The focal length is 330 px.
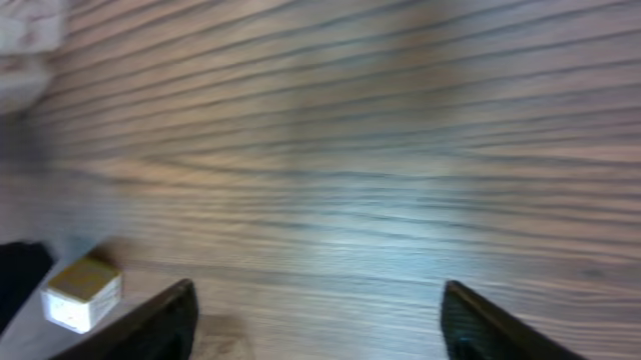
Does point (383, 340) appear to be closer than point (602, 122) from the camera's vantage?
No

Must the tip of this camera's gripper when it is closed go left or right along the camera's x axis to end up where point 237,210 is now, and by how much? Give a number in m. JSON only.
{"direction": "left", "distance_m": 0.042}

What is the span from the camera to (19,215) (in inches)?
8.62

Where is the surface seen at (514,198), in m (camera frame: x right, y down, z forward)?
(0.083, 0.009, 0.137)

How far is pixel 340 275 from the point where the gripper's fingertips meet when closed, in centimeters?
8.6

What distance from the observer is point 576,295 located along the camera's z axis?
151mm

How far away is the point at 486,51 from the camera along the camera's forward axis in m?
0.12

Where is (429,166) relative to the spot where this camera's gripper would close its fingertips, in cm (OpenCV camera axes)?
(4.8, -4.0, 4.4)

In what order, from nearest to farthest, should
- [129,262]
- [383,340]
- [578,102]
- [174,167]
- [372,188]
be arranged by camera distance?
[578,102], [372,188], [174,167], [383,340], [129,262]

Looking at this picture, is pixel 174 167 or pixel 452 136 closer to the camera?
pixel 452 136

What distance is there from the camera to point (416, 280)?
0.552ft

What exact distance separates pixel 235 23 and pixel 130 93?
0.07 metres

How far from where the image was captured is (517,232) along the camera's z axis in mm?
143

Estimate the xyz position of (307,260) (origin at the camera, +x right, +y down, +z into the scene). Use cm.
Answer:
(-0.5, 4.5, 17.8)

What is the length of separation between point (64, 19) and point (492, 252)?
0.732 ft

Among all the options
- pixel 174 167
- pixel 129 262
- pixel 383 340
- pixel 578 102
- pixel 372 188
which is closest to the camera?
pixel 578 102

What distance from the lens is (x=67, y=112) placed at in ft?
0.56

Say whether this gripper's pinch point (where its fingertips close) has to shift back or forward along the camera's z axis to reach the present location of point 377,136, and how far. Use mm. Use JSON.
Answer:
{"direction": "forward", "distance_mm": 43}

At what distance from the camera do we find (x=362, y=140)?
0.14 meters

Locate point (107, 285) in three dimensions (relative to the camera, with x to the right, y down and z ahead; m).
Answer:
(-0.138, 0.071, 0.212)

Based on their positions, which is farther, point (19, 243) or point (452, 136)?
point (19, 243)

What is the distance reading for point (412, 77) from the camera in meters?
0.12

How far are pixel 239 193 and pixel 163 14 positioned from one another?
87 mm

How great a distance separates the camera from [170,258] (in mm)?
203

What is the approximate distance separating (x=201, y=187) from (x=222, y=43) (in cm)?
7.5

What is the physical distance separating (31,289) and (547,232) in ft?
0.82

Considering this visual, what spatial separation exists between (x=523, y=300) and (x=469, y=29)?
0.13m
